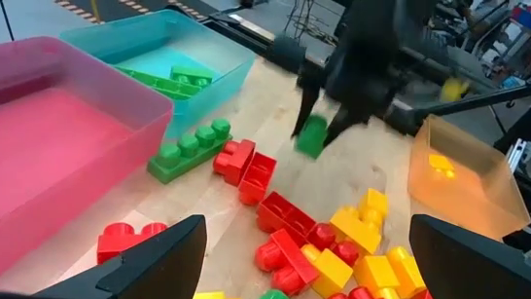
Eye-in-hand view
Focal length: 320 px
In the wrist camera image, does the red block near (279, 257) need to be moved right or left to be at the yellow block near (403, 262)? Right.
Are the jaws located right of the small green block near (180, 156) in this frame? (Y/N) Y.
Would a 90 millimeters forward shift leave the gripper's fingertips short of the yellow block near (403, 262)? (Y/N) Y.
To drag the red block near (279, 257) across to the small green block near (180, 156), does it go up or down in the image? Up.
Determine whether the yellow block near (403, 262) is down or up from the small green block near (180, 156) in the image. Down.
